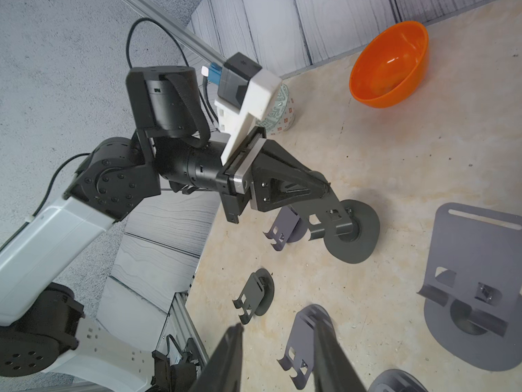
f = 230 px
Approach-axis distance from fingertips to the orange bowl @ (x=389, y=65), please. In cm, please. About 34.5 centimetres, forward only.
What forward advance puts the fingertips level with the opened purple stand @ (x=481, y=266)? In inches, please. Approximately 2.9 inches.
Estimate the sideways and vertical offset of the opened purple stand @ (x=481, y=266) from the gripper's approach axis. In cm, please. The in-plane displacement from the gripper axis to the opened purple stand @ (x=481, y=266) amounts to 15.1 centimetres to the right and 3.1 centimetres down.
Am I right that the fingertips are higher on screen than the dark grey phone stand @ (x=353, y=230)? No.
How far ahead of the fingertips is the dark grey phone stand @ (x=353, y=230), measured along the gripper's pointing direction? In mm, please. 183 millimetres more.
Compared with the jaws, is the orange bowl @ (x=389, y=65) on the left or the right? The orange bowl @ (x=389, y=65)? right.
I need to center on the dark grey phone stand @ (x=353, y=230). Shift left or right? The dark grey phone stand @ (x=353, y=230)? right.
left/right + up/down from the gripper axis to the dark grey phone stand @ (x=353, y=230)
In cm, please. It's 9.3 centimetres to the right and 7.6 centimetres down in the gripper's frame.
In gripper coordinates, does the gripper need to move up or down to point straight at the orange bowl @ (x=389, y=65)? In the gripper's frame, pointing straight at the orange bowl @ (x=389, y=65) requires the gripper to move up.
